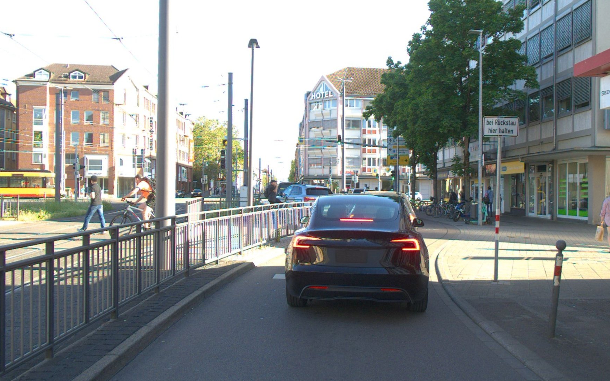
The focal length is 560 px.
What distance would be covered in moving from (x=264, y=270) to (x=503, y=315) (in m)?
4.83

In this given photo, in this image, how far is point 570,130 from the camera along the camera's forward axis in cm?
2760

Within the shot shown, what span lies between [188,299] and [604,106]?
7.20 m

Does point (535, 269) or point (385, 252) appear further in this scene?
point (535, 269)

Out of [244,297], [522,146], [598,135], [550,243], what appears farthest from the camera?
[522,146]

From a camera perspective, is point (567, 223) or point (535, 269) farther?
point (567, 223)

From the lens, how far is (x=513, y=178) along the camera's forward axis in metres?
36.0

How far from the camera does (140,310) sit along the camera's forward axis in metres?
6.46

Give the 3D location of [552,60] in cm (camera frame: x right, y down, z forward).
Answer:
(1317, -660, 2956)

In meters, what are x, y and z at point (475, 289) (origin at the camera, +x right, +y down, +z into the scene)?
(2.65, 1.46, 8.69)

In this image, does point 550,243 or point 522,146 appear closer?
point 550,243

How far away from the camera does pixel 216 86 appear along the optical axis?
26116 millimetres

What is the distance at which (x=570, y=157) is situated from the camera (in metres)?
27.6

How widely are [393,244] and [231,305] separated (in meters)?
2.30

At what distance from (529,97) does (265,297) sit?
28756mm

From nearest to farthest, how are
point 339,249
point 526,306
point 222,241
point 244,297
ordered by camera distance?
1. point 339,249
2. point 526,306
3. point 244,297
4. point 222,241

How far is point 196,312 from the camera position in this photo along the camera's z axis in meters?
6.96

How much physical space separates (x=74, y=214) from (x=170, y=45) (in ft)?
65.5

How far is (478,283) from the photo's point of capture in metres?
9.18

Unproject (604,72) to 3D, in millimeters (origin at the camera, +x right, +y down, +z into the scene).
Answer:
(4947, -1860, 9146)

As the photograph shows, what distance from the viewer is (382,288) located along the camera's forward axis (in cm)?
647

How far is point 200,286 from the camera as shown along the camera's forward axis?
318 inches

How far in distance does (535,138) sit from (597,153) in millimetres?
6536
